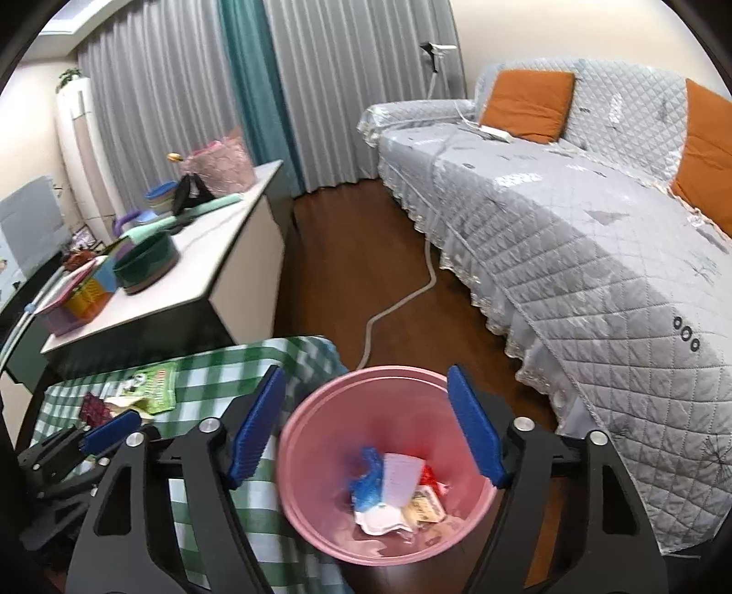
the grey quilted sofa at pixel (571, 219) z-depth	32.5 centimeters
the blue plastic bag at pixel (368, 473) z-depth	40.6 centimeters
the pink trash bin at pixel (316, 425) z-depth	34.2 centimeters
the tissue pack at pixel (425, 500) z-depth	35.5 centimeters
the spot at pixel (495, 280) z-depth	57.7 centimeters
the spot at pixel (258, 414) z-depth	9.0 centimeters
